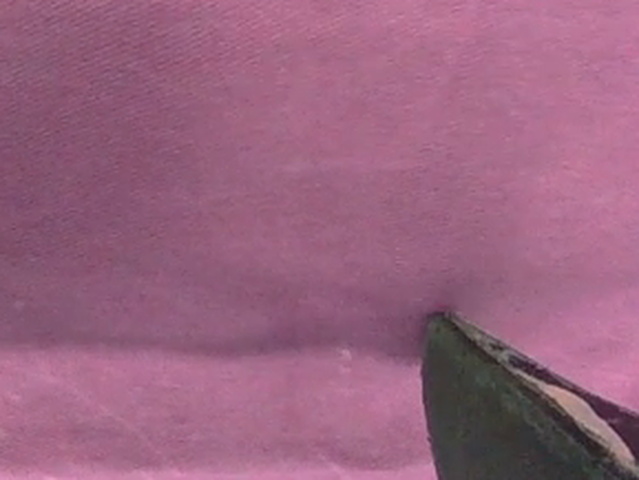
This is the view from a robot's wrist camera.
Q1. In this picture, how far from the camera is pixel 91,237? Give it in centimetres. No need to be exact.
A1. 14 centimetres

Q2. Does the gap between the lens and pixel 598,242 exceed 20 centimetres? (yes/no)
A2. No

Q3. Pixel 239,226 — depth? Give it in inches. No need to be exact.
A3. 5 inches

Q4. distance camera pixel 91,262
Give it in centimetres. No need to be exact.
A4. 14 centimetres

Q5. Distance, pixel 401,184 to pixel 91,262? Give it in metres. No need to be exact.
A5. 0.05 metres

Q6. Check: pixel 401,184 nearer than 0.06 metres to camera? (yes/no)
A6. No

